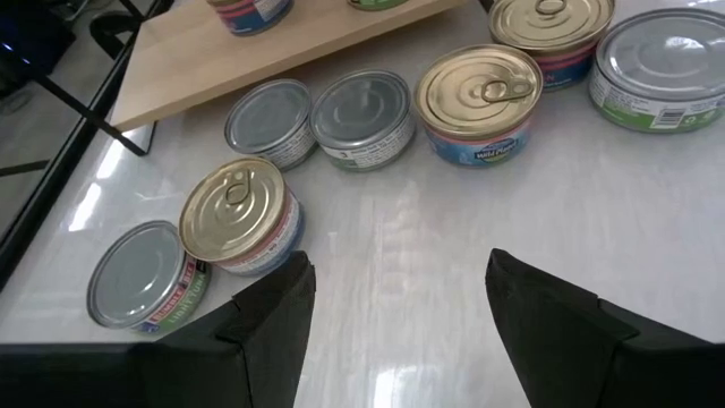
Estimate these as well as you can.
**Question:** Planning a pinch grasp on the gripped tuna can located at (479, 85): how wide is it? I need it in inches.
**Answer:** It's about 3.2 in across.

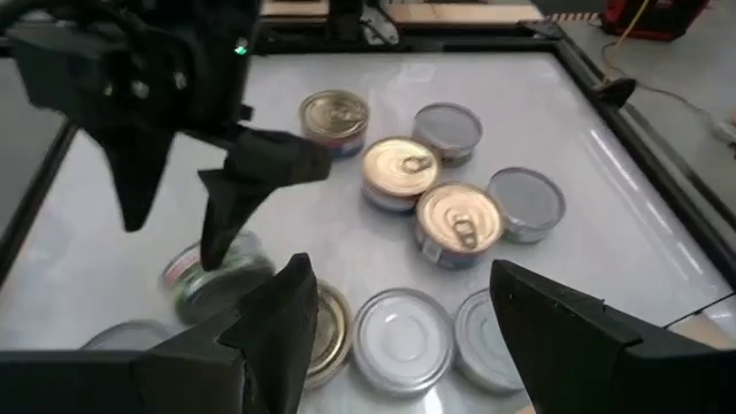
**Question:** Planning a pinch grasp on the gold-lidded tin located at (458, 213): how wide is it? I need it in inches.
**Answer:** It's about 3.3 in across.

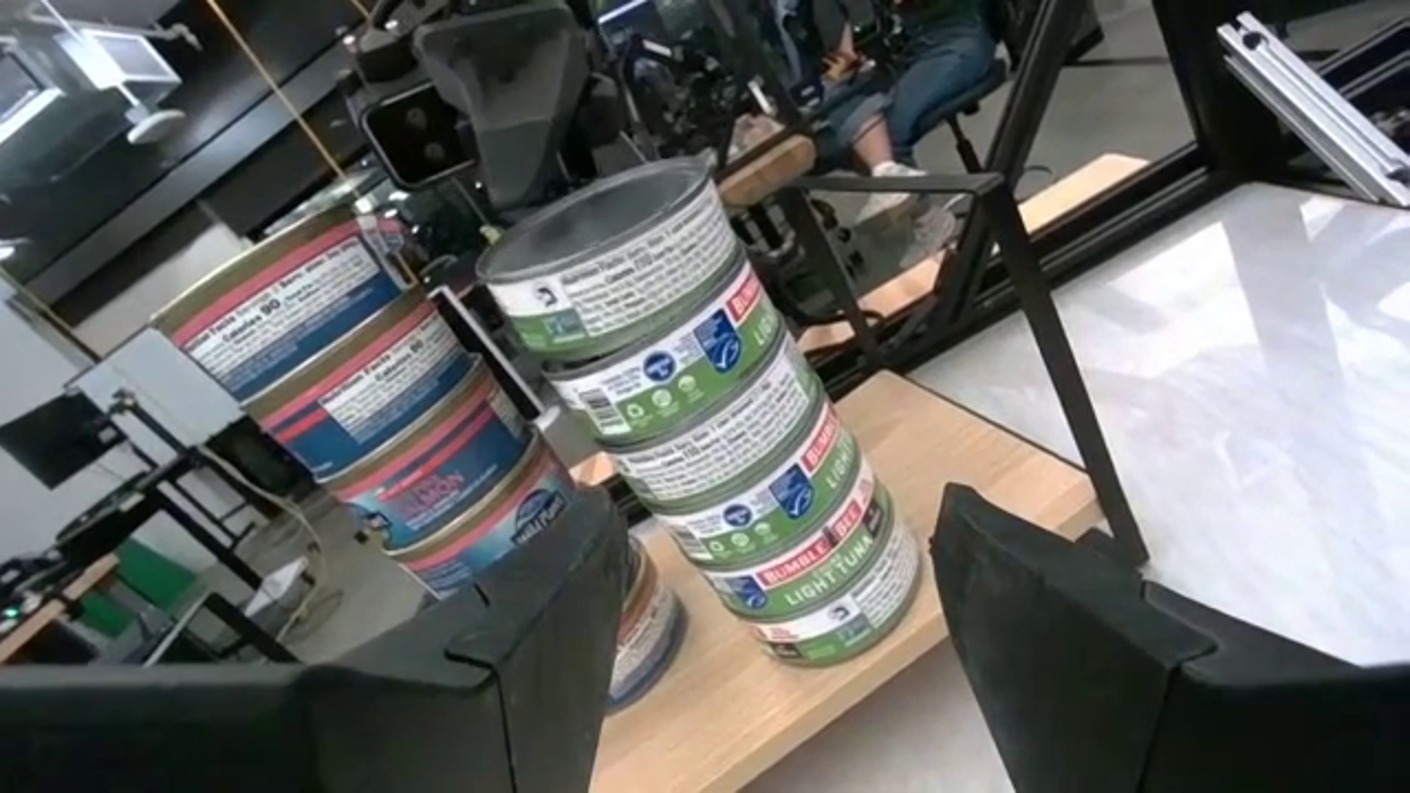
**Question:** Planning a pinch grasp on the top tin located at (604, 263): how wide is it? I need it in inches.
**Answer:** It's about 3.0 in across.

